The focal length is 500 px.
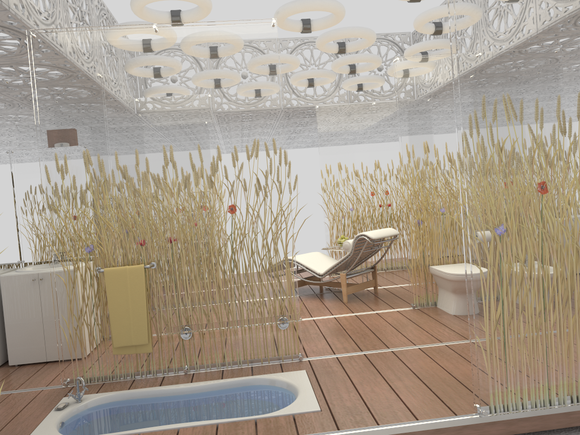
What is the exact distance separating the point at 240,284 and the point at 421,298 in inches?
90.0

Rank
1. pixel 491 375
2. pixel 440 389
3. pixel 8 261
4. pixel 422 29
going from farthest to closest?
pixel 422 29 > pixel 8 261 > pixel 440 389 > pixel 491 375

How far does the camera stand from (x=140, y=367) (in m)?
3.74

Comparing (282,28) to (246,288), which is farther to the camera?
(282,28)

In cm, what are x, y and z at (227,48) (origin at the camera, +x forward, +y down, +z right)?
(373, -125, -46)

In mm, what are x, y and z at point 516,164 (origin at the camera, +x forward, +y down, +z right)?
(2670, -281, 1206)

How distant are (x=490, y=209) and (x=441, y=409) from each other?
116 cm

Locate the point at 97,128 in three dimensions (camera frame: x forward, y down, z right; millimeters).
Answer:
(3657, -649, -1400)

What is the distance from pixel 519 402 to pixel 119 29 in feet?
11.6

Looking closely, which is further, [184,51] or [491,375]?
[184,51]

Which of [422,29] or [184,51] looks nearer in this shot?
[184,51]

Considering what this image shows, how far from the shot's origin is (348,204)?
767 cm

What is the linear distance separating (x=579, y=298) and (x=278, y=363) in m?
2.12

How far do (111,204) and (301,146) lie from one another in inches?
483

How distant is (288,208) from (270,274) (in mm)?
522

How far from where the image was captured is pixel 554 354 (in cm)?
273

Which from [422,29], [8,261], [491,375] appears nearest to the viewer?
[491,375]

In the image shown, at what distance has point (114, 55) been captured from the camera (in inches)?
144

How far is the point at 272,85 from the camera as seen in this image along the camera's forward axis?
3.77 metres

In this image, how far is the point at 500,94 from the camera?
2648 millimetres

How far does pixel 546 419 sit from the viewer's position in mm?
2757

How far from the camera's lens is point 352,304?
568cm

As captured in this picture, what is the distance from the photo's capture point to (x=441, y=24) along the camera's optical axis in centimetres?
570
